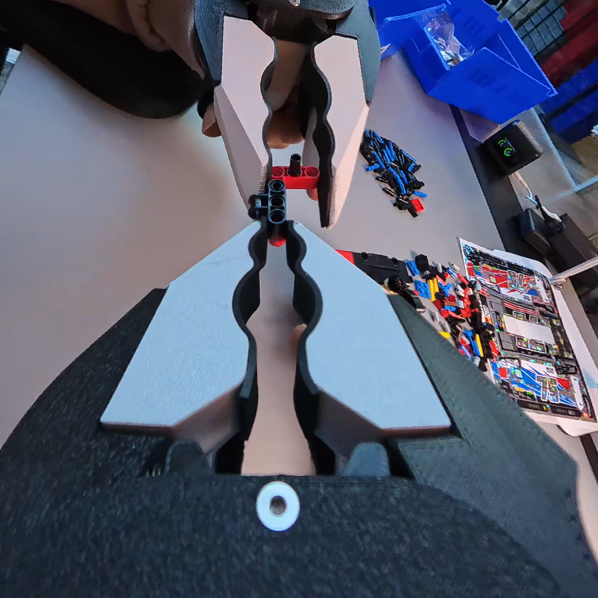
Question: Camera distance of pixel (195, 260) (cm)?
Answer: 24 centimetres

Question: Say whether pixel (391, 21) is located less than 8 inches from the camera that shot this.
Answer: No

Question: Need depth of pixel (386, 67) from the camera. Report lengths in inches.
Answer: 21 inches

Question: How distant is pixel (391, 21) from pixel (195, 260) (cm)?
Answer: 32 centimetres

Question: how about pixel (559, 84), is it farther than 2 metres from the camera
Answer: Yes

